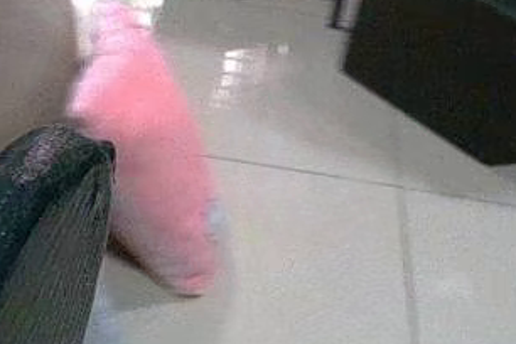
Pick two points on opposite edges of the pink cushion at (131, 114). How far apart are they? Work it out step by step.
True size: about 39.4 cm
Edge pixels: (96, 16), (195, 294)
Apparent size = sqrt((195 - 96)^2 + (294 - 16)^2) = 295 px
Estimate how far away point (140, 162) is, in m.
0.807
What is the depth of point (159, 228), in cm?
87.2
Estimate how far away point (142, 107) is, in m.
0.807
